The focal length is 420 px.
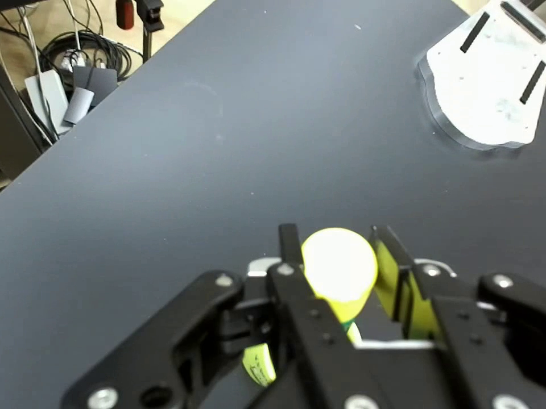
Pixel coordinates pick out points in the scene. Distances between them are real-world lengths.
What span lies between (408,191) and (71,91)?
105.9 centimetres

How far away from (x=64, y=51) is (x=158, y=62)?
93.0 centimetres

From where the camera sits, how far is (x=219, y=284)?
0.382ft

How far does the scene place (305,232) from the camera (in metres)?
0.473

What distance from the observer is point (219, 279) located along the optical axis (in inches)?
4.64

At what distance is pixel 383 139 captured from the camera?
1.775ft

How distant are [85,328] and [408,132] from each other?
446 millimetres

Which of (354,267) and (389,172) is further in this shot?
(389,172)

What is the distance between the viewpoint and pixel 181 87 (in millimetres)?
476

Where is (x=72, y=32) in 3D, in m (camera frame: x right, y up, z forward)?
(-0.597, 0.513, 1.230)

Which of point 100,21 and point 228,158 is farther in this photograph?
point 100,21

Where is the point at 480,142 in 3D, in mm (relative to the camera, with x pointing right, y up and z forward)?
(274, 82, 561)

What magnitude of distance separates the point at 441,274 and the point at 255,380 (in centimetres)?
31.0

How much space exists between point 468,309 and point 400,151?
0.468m

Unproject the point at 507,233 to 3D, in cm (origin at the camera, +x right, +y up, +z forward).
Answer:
(30.8, -3.9, 55.8)

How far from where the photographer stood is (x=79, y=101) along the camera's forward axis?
3.805ft

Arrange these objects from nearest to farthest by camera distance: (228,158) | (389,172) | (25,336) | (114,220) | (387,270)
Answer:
1. (387,270)
2. (25,336)
3. (114,220)
4. (228,158)
5. (389,172)

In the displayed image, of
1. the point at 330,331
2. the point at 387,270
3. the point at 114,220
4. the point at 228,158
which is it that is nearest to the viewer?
the point at 330,331

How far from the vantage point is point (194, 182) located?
1.477 feet

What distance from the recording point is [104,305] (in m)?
0.391

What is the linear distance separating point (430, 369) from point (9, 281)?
0.394 metres

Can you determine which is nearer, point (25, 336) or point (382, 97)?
point (25, 336)

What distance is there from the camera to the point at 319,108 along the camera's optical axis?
1.722 ft
